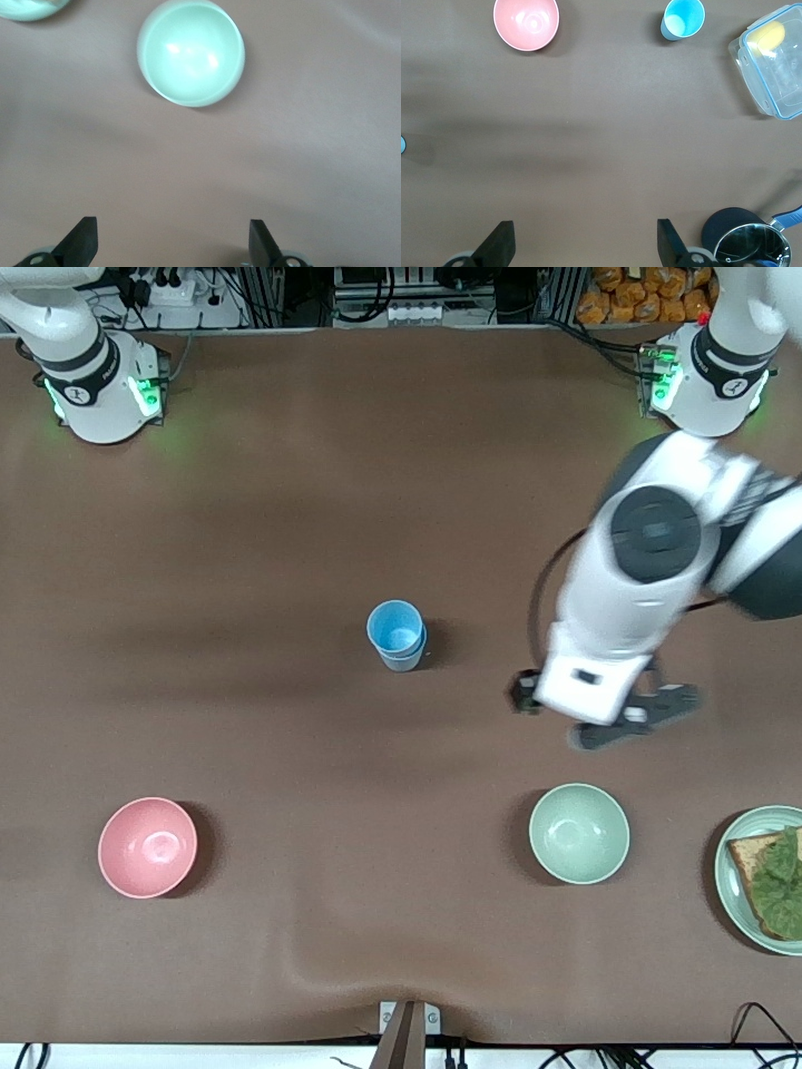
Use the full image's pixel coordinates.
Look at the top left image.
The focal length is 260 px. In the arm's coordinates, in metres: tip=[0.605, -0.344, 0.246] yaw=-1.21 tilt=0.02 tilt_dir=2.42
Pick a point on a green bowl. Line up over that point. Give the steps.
Green bowl: at (191, 51)
Spot straight below the gripper: (187, 158)
Offset right in the image ~ 0.011 m
Offset up in the image ~ 0.163 m
Image right, in the arm's axes = (cos(yaw), sin(yaw)) = (cos(-1.21), sin(-1.21)) = (0.353, -0.936)
Image up, in the arm's axes = (-sin(yaw), cos(yaw)) = (0.936, 0.353)
Move = offset right * image right + offset up * image up = 0.011 * (0.353, -0.936) + 0.163 * (0.936, 0.353) = (0.156, 0.047) m
Goal = tip + move = (0.605, -0.344) + (0.156, 0.047) = (0.761, -0.297) m
Length of the move = sqrt(0.156**2 + 0.047**2) = 0.163 m
Lined up to begin with (within 0.02 m)? 0.163 >= 0.02, so no
